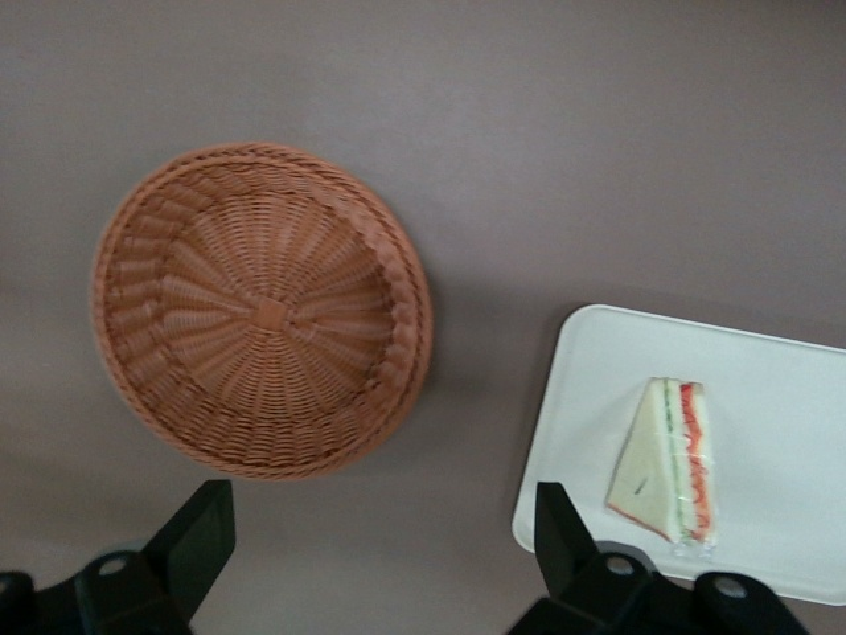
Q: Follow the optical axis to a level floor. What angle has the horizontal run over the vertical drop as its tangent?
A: roughly 13°
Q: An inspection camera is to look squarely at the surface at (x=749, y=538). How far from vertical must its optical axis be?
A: roughly 0°
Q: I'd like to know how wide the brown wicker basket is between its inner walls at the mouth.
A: roughly 275mm
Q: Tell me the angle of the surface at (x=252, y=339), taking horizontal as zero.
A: roughly 3°
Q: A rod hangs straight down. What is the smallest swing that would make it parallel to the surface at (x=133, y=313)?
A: roughly 34°
